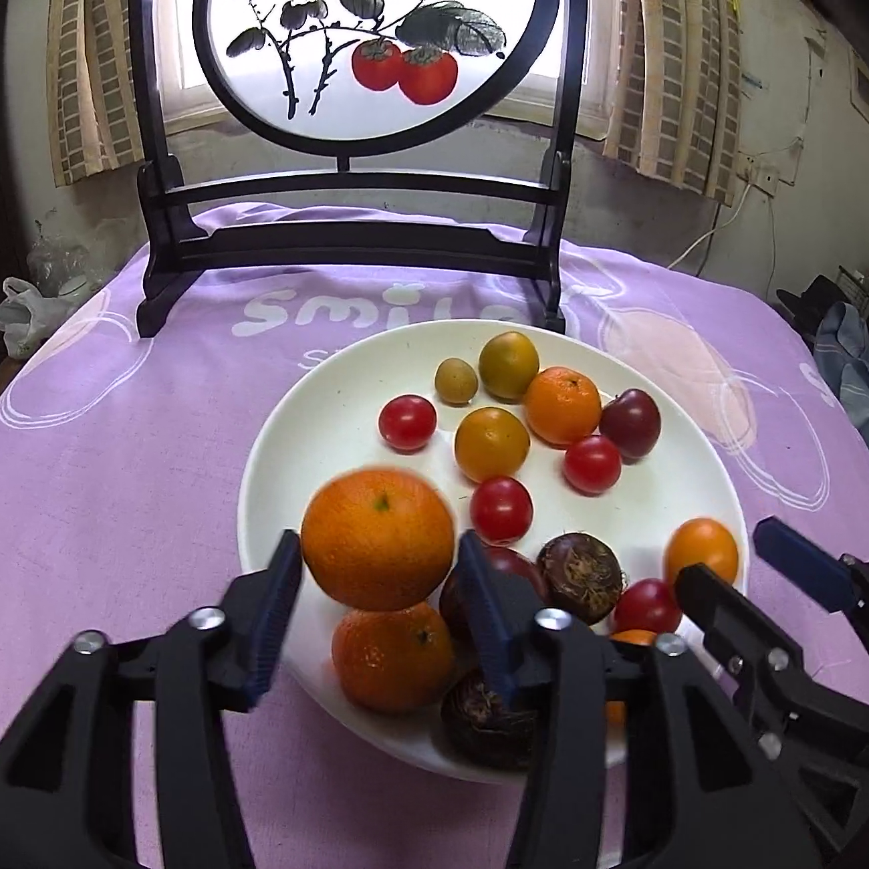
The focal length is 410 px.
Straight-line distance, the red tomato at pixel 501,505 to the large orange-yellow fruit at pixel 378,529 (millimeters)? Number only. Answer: 85
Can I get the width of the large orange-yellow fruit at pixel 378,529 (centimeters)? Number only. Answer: 4.0
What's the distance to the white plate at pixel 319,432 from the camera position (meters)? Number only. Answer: 0.214
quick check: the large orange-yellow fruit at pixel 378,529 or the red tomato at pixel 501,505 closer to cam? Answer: large orange-yellow fruit
